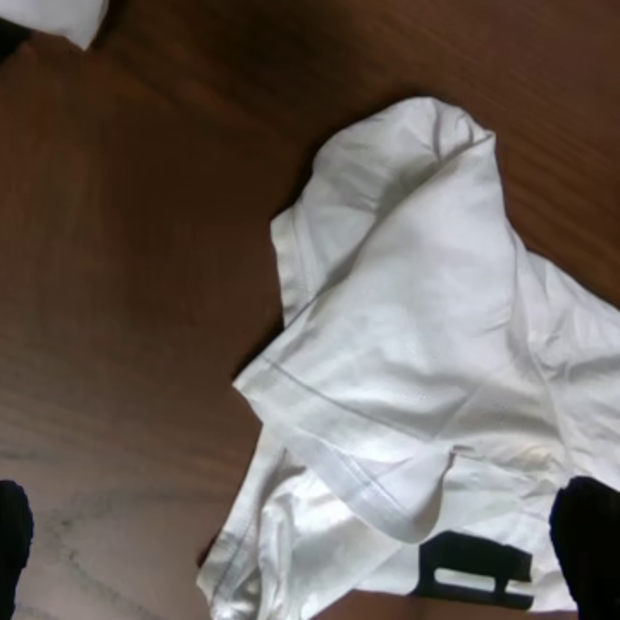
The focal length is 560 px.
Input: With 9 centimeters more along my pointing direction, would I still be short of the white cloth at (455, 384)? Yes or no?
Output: yes
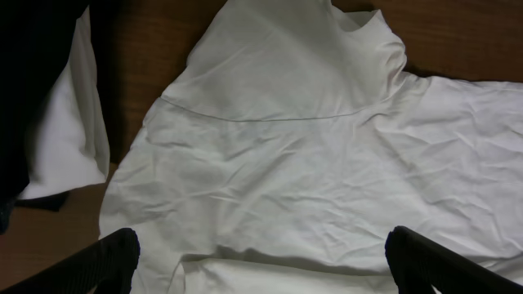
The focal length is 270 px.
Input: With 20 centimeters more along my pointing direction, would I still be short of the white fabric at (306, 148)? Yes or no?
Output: no
